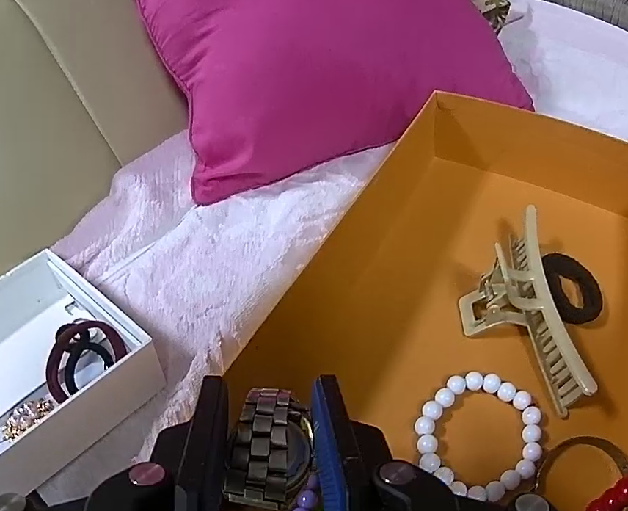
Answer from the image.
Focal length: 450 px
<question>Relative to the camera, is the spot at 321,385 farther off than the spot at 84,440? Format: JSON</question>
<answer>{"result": false}</answer>
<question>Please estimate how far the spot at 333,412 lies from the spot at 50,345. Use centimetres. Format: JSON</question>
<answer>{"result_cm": 23.3}</answer>
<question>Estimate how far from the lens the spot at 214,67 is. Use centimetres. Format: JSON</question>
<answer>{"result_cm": 31.2}</answer>
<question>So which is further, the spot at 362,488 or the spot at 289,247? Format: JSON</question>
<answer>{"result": "spot at 289,247"}</answer>
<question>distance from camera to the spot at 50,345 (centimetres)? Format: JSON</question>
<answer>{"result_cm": 25.5}</answer>
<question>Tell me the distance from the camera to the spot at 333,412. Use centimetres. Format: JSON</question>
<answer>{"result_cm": 10.3}</answer>
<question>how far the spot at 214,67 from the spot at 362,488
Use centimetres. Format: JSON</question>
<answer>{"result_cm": 31.0}</answer>
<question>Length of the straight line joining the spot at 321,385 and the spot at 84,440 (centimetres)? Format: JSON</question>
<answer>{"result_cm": 16.1}</answer>
